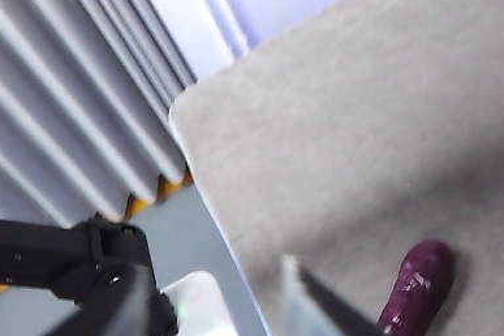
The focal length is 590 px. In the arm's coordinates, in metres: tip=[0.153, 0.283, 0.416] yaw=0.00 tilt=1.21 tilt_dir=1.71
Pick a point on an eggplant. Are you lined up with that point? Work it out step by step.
Eggplant: at (418, 289)
Where the gripper would land if lowered straight down: below the image
Gap right in the image ~ 0.056 m
Gap up in the image ~ 0.220 m
Image right, in the arm's axes = (cos(yaw), sin(yaw)) = (cos(0.00), sin(0.00)) = (1.000, 0.000)
Image up, in the arm's axes = (-sin(yaw), cos(yaw)) = (0.000, 1.000)
Move = gap right * image right + gap up * image up = 0.056 * (1.000, 0.000) + 0.220 * (0.000, 1.000) = (0.056, 0.220) m
Target = tip + move = (0.153, 0.283) + (0.056, 0.220) = (0.209, 0.503) m
Length of the move = sqrt(0.056**2 + 0.220**2) = 0.227 m
Lined up (within 0.02 m)? 0.227 >= 0.02, so no
